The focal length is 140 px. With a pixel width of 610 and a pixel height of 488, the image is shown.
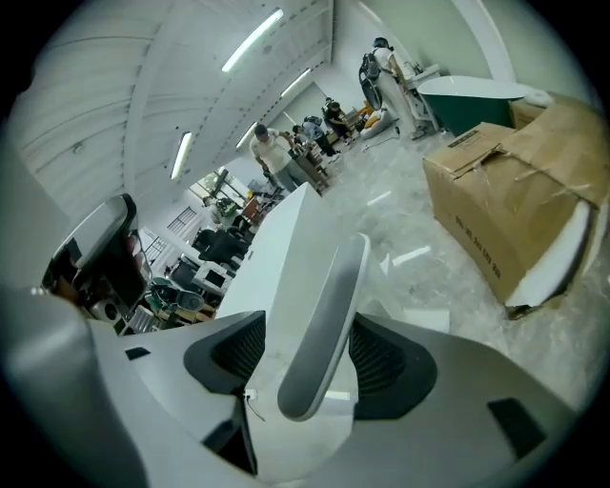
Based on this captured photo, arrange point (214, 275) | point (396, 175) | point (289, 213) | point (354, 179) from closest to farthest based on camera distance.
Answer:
1. point (289, 213)
2. point (396, 175)
3. point (354, 179)
4. point (214, 275)

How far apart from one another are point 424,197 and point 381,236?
50.7cm

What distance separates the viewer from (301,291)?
712mm

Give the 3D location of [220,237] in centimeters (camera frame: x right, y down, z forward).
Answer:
(-97.4, -6.5, 151.3)

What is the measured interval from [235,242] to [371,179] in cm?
189.2

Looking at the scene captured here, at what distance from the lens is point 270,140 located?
1.84 m

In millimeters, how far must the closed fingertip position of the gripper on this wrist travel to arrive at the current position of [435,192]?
970

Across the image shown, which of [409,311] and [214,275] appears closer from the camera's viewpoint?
[409,311]

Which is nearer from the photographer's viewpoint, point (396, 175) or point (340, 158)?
point (396, 175)

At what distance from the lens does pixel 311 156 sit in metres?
2.52

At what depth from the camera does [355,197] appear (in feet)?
5.55

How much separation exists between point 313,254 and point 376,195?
105.6 cm

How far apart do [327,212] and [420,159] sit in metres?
1.26

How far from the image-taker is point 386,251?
3.205 feet

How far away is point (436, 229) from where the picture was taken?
769 millimetres

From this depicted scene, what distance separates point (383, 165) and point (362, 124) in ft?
8.84

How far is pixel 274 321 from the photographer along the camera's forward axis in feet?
1.73

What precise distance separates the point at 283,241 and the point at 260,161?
1.93 metres

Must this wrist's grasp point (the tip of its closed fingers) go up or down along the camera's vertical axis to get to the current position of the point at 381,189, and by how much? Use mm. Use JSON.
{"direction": "up", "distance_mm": 655}

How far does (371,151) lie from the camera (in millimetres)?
2270

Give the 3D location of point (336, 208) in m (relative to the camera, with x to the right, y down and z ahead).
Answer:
(0.416, -0.469, 1.863)

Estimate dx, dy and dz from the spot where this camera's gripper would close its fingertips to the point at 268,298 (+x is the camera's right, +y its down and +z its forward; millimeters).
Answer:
(-158, 192, 497)

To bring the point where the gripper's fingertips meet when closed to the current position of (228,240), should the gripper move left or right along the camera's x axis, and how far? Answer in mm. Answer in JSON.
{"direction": "left", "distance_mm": 910}

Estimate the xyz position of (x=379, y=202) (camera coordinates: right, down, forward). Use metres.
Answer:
(0.748, -0.413, 1.332)

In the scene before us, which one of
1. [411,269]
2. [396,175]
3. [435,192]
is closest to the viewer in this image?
[435,192]

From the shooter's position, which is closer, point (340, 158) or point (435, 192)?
point (435, 192)

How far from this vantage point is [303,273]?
2.562ft
